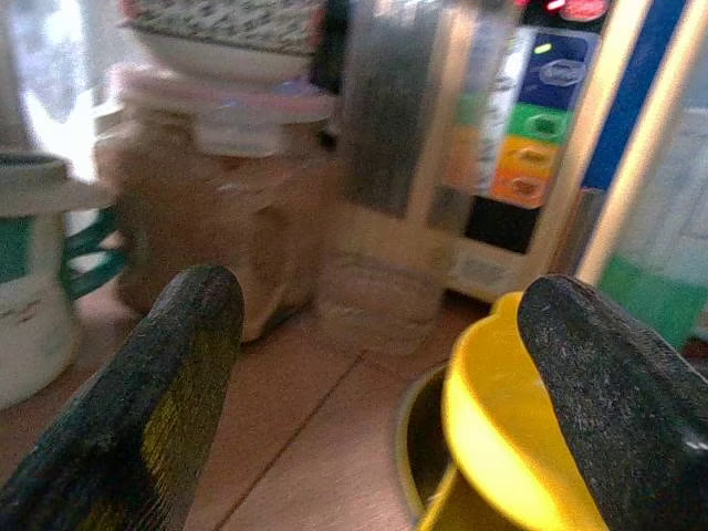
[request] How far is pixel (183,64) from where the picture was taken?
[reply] about 20.0 centimetres
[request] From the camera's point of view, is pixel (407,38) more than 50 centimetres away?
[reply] no
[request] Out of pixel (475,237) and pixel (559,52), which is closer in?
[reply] pixel (559,52)
